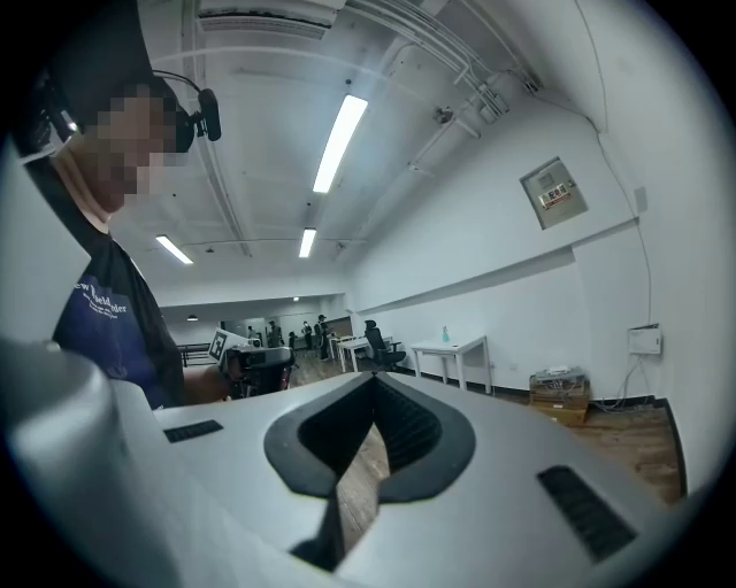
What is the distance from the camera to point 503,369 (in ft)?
5.44

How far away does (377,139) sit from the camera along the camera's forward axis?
1805mm

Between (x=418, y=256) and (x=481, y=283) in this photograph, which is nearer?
(x=481, y=283)

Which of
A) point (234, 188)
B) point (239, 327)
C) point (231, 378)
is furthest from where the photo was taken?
point (239, 327)

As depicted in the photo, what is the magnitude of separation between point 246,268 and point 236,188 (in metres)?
2.59

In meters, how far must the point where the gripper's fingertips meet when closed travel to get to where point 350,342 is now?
3.87

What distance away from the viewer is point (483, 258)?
1726 mm

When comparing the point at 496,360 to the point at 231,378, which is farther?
the point at 496,360

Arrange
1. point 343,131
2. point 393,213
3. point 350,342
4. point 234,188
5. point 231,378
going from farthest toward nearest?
point 350,342 → point 393,213 → point 234,188 → point 343,131 → point 231,378

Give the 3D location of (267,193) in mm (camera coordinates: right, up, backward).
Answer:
(-1771, 1604, -2437)

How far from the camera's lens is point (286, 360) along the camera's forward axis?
28.9cm

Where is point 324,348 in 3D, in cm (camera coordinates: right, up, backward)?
(-155.8, -197.6, -538.2)

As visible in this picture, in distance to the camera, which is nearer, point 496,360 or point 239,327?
point 496,360

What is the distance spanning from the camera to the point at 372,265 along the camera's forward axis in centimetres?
399.0

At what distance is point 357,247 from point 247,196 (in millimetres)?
2828

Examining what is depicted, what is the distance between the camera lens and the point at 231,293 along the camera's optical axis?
149.91 inches

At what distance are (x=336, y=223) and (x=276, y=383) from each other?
12.136 ft

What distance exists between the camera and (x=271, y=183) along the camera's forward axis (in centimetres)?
225.6

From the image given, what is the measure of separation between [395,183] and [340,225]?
68.89 inches

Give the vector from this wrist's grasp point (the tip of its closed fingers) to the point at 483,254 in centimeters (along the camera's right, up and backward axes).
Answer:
(124.5, 43.3, -161.1)

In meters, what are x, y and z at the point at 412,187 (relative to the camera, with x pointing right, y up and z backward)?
(0.647, 1.640, -2.542)

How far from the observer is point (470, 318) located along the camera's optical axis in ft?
6.78

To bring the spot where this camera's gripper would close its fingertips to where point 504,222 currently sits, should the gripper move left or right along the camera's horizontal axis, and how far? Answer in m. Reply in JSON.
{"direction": "right", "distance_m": 1.367}

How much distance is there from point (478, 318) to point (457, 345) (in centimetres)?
50.2

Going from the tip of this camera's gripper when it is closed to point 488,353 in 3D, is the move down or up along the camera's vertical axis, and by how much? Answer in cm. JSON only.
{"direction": "down", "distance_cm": 75.6}

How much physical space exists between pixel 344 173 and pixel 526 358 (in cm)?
339.4

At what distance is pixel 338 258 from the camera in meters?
5.08
